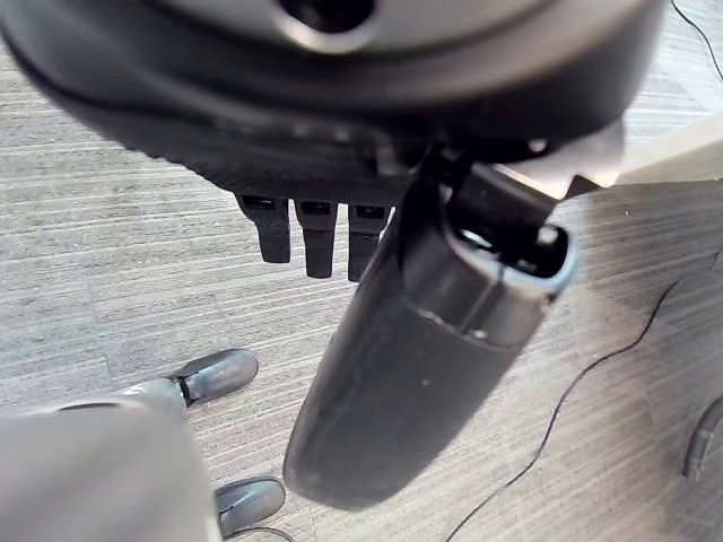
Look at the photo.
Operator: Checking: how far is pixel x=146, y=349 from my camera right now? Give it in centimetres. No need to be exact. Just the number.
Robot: 54
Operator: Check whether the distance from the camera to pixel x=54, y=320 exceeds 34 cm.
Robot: yes
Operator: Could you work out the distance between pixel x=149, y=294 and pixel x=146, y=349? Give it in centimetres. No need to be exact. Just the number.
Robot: 9
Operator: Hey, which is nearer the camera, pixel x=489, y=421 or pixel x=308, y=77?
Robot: pixel x=308, y=77
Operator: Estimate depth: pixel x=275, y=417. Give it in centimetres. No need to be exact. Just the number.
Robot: 60
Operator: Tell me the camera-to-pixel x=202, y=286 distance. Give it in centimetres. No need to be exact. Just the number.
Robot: 57
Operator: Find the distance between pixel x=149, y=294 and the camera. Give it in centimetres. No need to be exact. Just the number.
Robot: 54
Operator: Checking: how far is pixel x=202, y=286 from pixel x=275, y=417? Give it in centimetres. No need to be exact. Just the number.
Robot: 26
